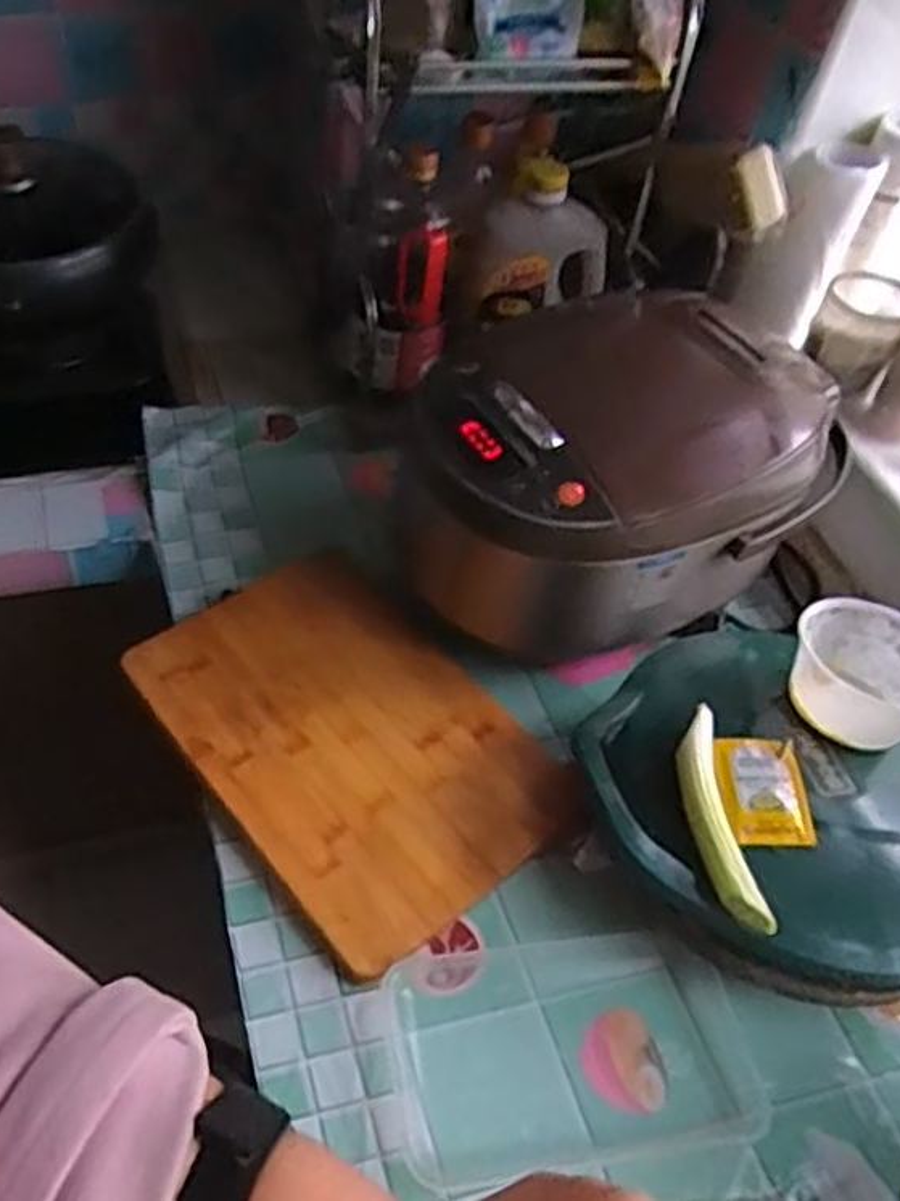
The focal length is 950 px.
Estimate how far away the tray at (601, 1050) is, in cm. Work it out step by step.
Opposite edges: (395, 1087), (765, 1087)
Physical size ~ 25.5 cm
Apparent size = 765 - 395 = 370 px
Depth = focal length * physical size / apparent size = 950 * 25.5 / 370 = 65.5 cm
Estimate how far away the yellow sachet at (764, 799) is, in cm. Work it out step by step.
Opposite edges: (750, 737), (776, 847)
Physical size ~ 7.8 cm
Apparent size = sqrt((776 - 750)**2 + (847 - 737)**2) = 113 px
Depth = focal length * physical size / apparent size = 950 * 7.8 / 113 = 65.6 cm
